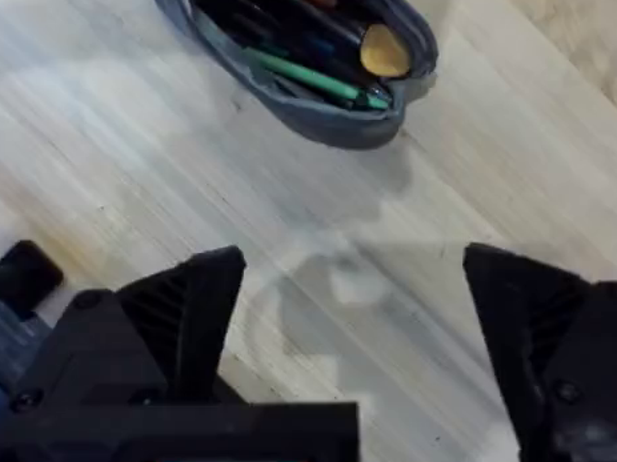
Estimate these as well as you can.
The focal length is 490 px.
Could you estimate how far the bag seen at column 317, row 123 is from the camera? Reply in plain English.
The depth of the bag seen at column 317, row 123 is 31.3 centimeters.
Could you estimate how far pixel column 107, row 68 is from the camera? Reply in plain English.
The depth of pixel column 107, row 68 is 40.7 centimeters.
Could you estimate how far pixel column 72, row 151 is from the camera? Reply in plain English.
The depth of pixel column 72, row 151 is 41.3 centimeters.
